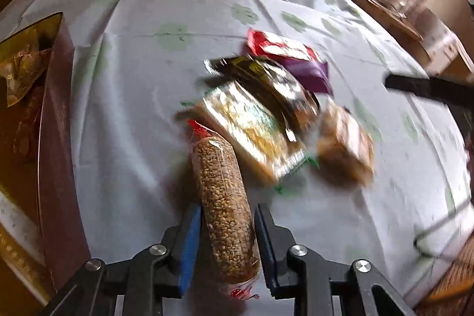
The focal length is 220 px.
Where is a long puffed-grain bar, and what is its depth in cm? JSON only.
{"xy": [215, 166], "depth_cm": 12.3}
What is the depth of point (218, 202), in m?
0.112
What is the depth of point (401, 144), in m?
0.237
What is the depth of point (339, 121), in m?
0.193
